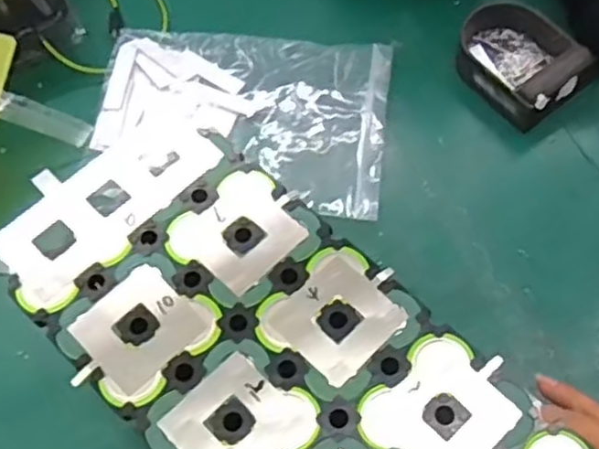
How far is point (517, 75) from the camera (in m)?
0.530
